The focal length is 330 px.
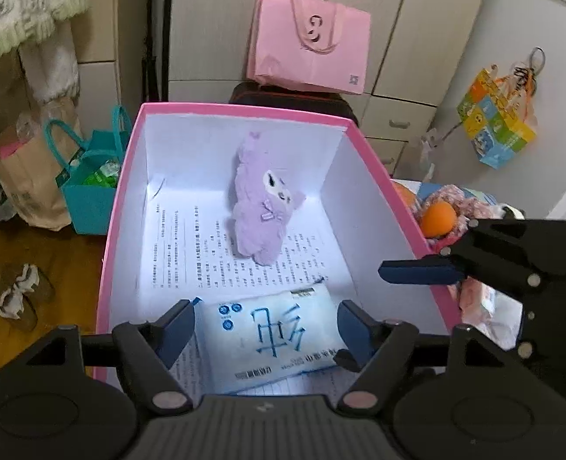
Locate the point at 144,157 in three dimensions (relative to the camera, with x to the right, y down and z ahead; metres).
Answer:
(-0.127, -0.068, 0.275)

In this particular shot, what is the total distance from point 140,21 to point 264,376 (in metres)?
1.135

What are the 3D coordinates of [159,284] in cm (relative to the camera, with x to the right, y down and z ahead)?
(-10.4, 4.6, 25.8)

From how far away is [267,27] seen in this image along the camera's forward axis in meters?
0.703

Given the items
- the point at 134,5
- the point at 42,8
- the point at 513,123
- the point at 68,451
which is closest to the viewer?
the point at 68,451

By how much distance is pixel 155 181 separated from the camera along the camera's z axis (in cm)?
31.3

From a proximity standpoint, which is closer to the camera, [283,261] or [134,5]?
[283,261]

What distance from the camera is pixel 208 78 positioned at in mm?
864

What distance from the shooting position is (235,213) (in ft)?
0.916

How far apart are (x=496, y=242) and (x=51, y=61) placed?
42.20 inches

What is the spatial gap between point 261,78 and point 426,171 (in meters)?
0.763

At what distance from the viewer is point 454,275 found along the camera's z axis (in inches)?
6.58

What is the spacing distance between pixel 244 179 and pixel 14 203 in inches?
33.32

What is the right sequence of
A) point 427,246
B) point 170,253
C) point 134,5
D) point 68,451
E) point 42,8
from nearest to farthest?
point 68,451, point 427,246, point 170,253, point 42,8, point 134,5

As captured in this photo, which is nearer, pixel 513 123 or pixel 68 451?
pixel 68 451

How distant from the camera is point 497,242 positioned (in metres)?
0.156

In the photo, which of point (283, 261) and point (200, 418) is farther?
point (283, 261)

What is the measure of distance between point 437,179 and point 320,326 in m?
1.161

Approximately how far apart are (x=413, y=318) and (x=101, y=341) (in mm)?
203

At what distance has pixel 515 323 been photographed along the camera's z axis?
0.932ft

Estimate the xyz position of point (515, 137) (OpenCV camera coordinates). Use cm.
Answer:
(67.7, -26.3, 73.2)

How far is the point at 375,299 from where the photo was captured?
0.267 meters

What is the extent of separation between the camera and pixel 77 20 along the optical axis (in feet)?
2.228
